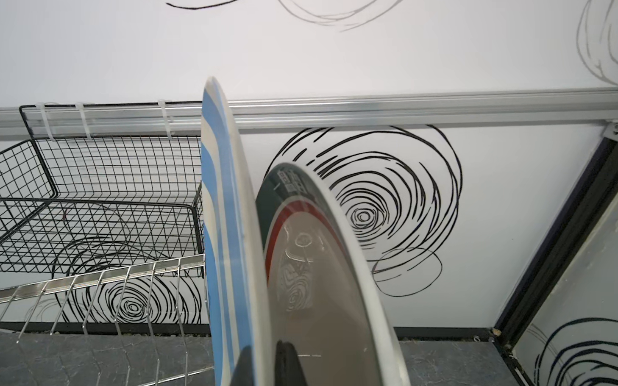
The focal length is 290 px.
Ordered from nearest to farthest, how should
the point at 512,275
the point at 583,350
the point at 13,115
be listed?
1. the point at 13,115
2. the point at 583,350
3. the point at 512,275

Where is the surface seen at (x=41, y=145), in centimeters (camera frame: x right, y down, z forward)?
(-37.0, -6.1, 33.9)

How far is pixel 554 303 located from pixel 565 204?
168mm

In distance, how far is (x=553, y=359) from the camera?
0.552 meters

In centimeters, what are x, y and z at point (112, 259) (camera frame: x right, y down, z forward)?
(-38.6, 12.2, 50.0)

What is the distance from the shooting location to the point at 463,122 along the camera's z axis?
1.397 feet

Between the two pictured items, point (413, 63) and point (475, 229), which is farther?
point (475, 229)

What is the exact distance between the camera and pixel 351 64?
14.58 inches

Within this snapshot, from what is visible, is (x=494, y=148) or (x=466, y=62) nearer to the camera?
(x=466, y=62)

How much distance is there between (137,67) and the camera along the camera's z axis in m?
0.341

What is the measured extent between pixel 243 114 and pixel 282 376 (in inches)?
13.26

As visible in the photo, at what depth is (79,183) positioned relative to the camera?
15.03 inches

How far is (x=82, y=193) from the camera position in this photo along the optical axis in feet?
1.291

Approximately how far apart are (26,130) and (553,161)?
0.739m

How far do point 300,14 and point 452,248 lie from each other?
0.434 metres

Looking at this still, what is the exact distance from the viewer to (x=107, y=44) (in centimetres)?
32.5

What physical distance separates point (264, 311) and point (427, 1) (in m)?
0.387

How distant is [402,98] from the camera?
388mm

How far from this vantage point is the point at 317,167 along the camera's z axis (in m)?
0.445

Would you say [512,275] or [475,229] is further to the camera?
[512,275]

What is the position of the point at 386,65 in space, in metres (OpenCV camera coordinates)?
(0.093, -0.149, 0.376)

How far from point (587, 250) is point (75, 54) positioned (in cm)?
77.9

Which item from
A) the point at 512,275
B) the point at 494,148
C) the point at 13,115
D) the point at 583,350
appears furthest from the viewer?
the point at 512,275
